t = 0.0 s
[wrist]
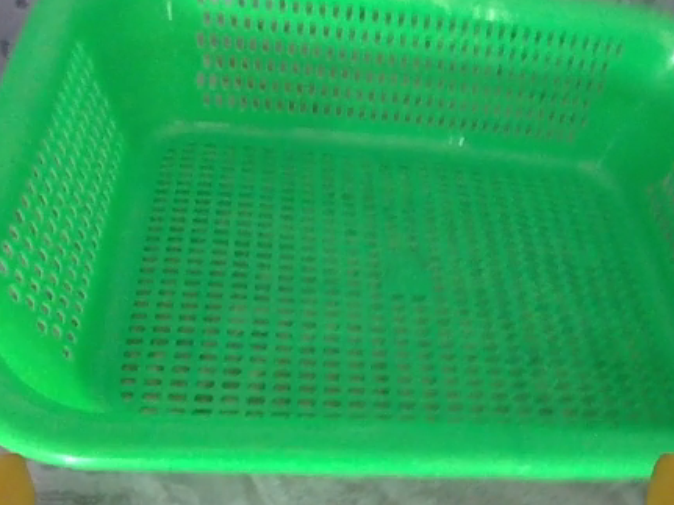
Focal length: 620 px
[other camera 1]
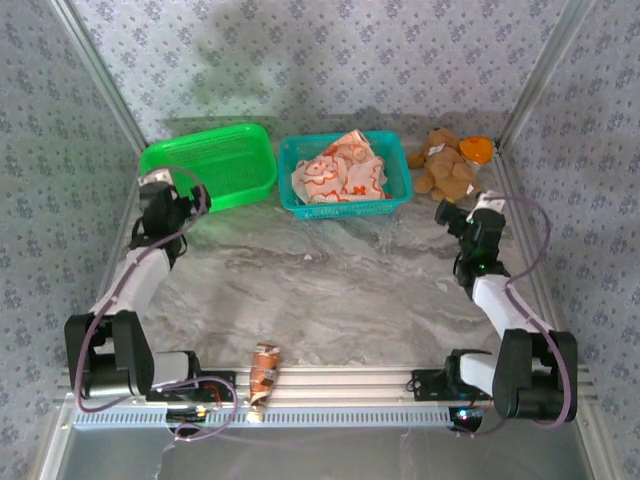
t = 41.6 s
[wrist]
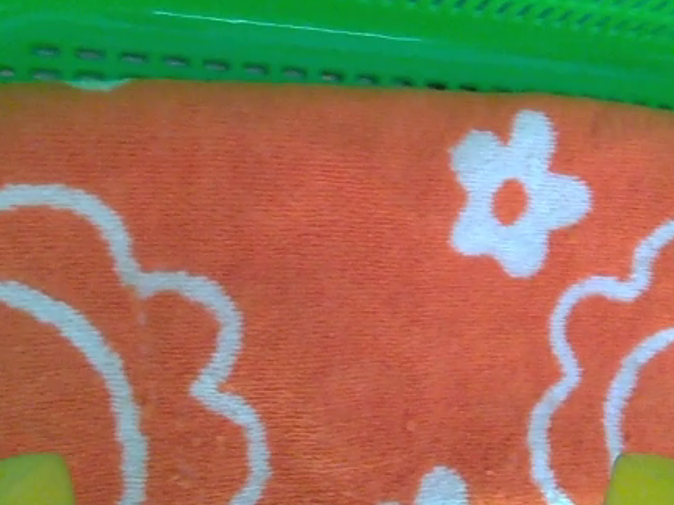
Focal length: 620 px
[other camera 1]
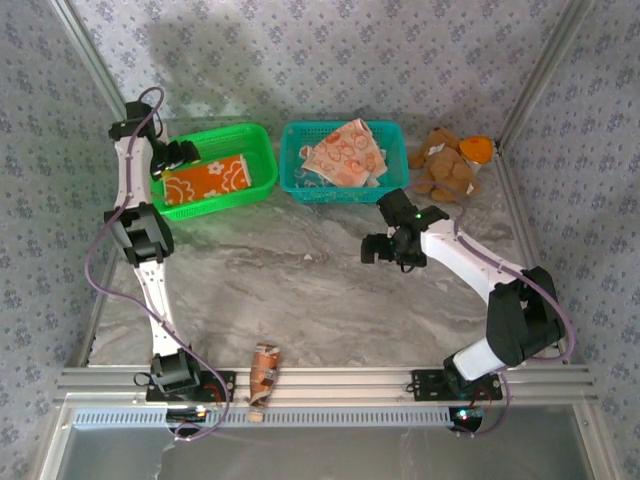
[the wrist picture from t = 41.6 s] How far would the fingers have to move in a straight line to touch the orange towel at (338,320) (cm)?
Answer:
8.5cm
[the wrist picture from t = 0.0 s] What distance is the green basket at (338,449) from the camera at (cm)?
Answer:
18.0cm
